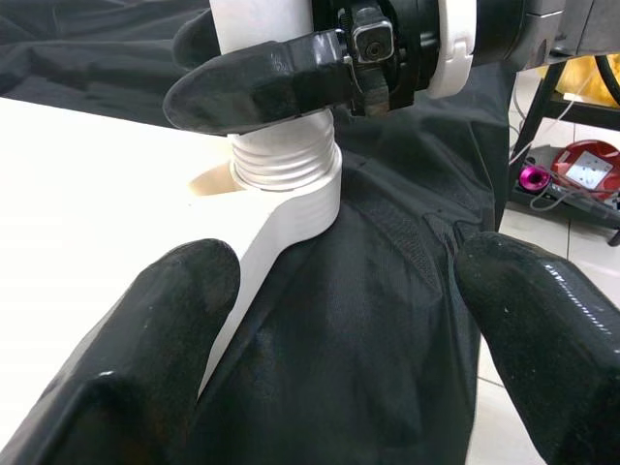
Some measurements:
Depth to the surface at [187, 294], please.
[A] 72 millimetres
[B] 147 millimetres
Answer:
A
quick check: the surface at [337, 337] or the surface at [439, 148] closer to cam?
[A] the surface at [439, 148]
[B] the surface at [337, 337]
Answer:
B
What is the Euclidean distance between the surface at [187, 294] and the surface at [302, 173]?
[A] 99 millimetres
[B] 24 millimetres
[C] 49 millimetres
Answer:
A
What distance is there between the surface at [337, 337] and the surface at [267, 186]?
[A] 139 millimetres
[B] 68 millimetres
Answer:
B
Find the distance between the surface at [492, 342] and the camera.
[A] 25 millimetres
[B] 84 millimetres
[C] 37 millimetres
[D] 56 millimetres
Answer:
B
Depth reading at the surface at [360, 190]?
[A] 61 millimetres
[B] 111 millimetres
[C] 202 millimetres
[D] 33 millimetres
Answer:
C
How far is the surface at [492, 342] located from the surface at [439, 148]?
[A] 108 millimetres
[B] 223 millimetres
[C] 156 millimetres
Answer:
C
